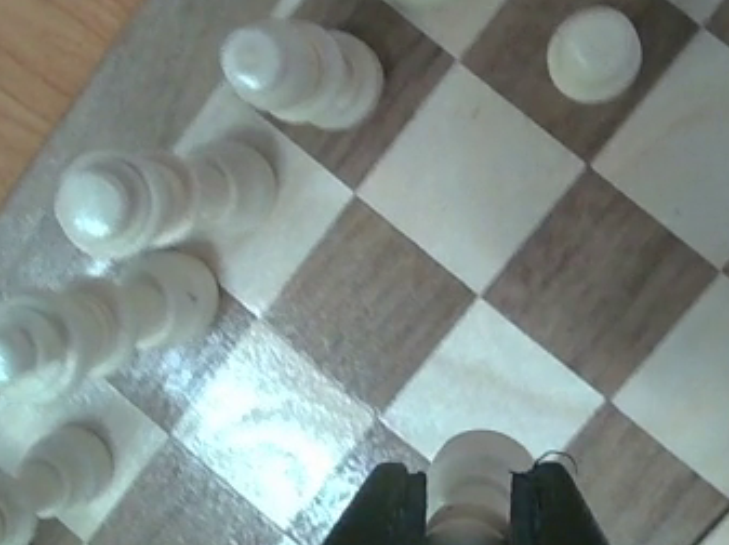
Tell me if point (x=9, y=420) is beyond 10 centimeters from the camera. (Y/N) Y
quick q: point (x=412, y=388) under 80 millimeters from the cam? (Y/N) N
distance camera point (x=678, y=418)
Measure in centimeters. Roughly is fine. 15 centimeters
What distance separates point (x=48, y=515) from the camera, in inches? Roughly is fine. 7 inches
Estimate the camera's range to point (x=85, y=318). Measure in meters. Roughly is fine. 0.13 meters
